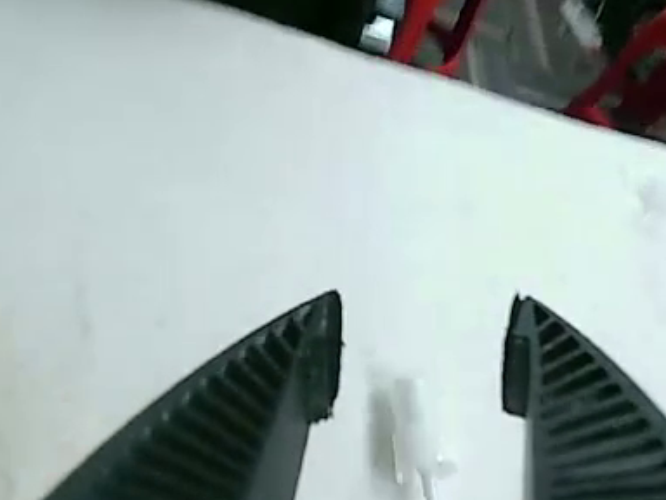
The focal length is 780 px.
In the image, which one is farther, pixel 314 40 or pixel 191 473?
pixel 314 40

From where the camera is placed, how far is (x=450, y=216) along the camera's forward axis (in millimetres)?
411

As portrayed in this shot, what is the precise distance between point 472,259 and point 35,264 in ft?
0.665

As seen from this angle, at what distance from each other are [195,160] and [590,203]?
0.230 meters

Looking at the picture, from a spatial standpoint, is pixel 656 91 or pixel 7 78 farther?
pixel 656 91

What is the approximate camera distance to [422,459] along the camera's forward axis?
0.320 meters

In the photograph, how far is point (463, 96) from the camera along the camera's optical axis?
47.6 cm

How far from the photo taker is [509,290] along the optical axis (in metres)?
0.392

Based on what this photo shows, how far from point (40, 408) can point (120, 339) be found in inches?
1.51

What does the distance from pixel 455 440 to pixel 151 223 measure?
16.1cm

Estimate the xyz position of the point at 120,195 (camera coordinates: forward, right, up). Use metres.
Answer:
(0.357, -0.094, 0.025)

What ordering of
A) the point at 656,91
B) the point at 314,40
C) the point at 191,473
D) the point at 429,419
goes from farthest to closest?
the point at 656,91 > the point at 314,40 > the point at 429,419 > the point at 191,473

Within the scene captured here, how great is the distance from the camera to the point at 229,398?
4.22 inches

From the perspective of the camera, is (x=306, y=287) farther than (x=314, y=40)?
No

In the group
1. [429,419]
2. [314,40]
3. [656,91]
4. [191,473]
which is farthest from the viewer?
[656,91]

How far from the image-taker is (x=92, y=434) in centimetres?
29.1

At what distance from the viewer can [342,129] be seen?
0.426 meters

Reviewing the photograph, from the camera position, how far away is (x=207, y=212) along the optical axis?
0.365m

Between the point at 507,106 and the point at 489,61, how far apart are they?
132.1 cm

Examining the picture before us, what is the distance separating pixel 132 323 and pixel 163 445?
23.2cm

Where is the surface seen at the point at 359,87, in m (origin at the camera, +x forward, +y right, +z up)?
(0.451, 0.015, 0.095)

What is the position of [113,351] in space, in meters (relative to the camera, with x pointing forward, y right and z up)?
(0.312, -0.084, -0.038)

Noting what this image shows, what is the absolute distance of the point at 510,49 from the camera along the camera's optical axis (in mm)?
1794
